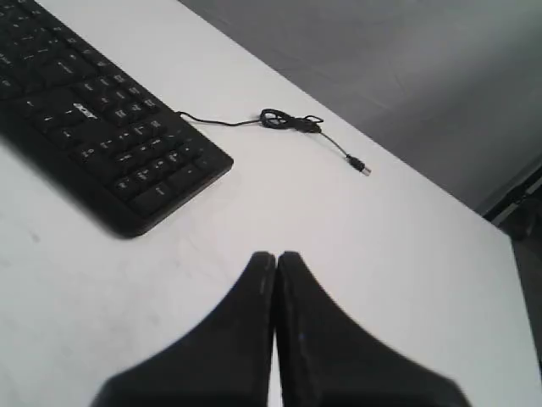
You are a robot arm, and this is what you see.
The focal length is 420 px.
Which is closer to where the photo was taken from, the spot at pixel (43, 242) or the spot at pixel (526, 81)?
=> spot at pixel (43, 242)
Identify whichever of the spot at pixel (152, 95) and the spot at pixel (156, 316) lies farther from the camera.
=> spot at pixel (152, 95)
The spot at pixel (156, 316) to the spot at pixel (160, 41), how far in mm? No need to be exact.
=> 386
